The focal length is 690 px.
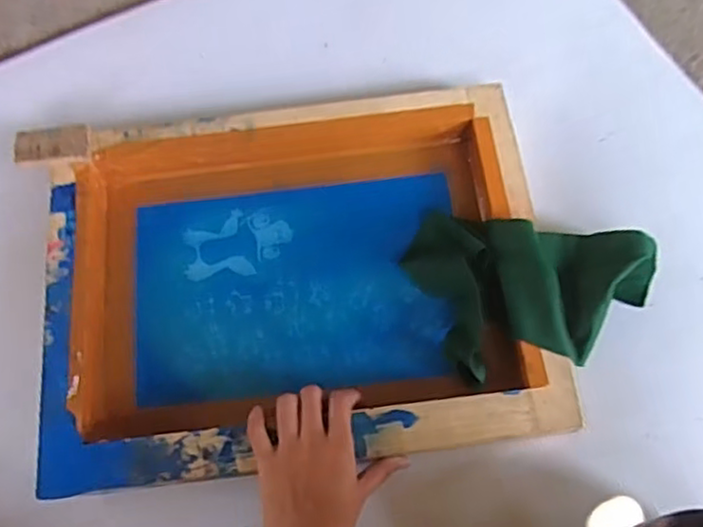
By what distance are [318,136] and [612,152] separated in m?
0.28

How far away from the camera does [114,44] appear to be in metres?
0.70

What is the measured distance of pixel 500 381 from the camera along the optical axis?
54.6cm

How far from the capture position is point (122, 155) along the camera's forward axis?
0.62 meters

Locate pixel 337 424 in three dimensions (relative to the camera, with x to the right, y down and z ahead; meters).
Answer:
(-0.011, 0.120, 0.511)

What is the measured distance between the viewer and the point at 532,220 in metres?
0.58

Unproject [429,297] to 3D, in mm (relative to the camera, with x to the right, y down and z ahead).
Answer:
(67, 29, 592)

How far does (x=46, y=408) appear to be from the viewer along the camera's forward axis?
1.743 feet

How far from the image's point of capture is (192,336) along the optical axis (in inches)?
22.98

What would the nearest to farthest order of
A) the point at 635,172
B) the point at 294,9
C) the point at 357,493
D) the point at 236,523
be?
the point at 357,493 → the point at 236,523 → the point at 635,172 → the point at 294,9

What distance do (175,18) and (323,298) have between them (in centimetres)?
34.2

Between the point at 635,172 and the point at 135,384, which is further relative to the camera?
the point at 635,172

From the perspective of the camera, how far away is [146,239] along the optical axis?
0.62 m

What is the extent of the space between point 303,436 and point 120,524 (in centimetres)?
17.3

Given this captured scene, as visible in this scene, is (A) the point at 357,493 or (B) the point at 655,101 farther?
(B) the point at 655,101

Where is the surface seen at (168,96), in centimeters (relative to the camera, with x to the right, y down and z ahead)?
(-18.5, -17.0, 69.4)

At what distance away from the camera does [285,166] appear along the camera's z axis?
0.64 meters

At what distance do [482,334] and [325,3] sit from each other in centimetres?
38.4

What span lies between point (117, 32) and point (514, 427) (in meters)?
0.55

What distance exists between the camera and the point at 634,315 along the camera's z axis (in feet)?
1.91

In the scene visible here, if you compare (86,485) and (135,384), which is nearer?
(86,485)

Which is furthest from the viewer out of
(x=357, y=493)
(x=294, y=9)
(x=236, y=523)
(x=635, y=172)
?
(x=294, y=9)

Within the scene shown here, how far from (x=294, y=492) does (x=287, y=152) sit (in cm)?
30.5
